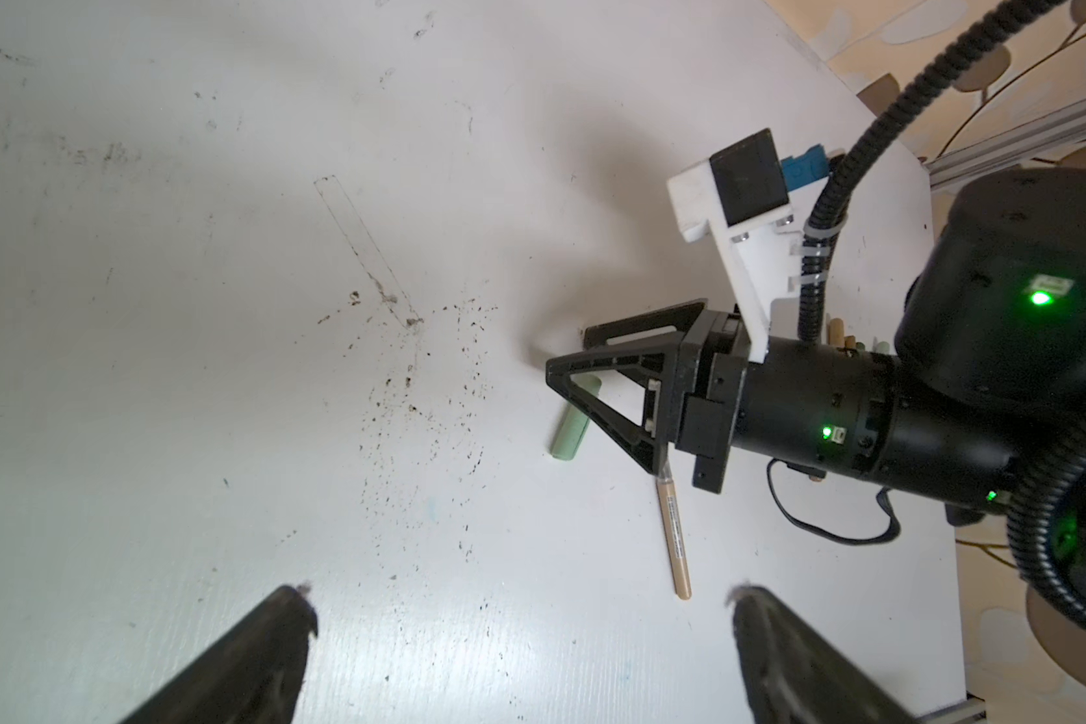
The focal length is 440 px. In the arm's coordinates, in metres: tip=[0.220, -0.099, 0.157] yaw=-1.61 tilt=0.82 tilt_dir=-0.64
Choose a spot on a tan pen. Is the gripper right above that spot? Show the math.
Tan pen: pixel (669, 507)
Spot straight below the gripper: (364, 522)
Gap right in the image ≈ 0.209 m
Gap up in the image ≈ -0.006 m (measured in the arm's xy plane; from this camera angle, the point appears above the landing spot)
Image right, in the arm's axes = (cos(yaw), sin(yaw)) = (cos(-1.61), sin(-1.61)) = (-0.039, -0.999)
Image up, in the arm's axes = (-sin(yaw), cos(yaw)) = (0.999, -0.039)
Move = gap right · image right + gap up · image up = 0.209 · (-0.039, -0.999) + (-0.006) · (0.999, -0.039) = (-0.014, -0.209) m
New position = tip + move = (0.220, -0.099) + (-0.014, -0.209) = (0.206, -0.308) m
Distance to move = √((-0.014)² + (-0.209)²) = 0.209 m
Lined up (within 0.02 m)? 0.209 ≥ 0.02, so no
